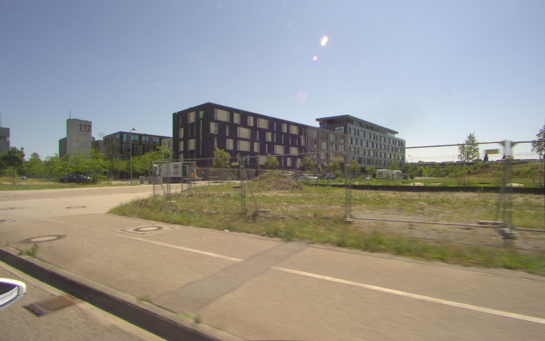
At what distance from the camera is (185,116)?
217ft

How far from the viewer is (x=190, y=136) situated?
64423 mm

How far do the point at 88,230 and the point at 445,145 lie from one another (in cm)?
890

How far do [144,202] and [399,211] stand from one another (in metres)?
9.69

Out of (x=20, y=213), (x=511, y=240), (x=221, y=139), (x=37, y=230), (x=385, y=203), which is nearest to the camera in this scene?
(x=511, y=240)

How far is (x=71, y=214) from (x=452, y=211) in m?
14.7

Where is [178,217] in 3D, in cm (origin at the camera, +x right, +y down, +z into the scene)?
(-273, 116, 803)

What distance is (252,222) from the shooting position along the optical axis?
7.40m

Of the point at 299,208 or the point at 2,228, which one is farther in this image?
the point at 299,208

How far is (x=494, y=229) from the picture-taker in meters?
6.85

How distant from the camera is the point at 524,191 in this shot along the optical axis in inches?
873

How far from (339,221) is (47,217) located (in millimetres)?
8944

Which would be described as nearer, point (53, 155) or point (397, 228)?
point (397, 228)

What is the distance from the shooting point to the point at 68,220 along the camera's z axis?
817cm

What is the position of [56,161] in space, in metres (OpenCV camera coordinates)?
(-49.36, -3.12, 63.62)

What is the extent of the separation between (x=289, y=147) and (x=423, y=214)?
6996 cm

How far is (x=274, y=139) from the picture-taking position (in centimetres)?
7448

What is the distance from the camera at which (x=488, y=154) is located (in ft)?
20.4

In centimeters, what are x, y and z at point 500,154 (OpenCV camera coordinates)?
(497, -45, 610)

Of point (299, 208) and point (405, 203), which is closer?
point (299, 208)

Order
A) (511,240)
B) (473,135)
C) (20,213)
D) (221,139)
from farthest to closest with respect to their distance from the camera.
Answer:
(221,139), (473,135), (20,213), (511,240)

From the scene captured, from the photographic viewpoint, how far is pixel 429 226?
6.83 meters

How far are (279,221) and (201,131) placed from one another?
5801 cm
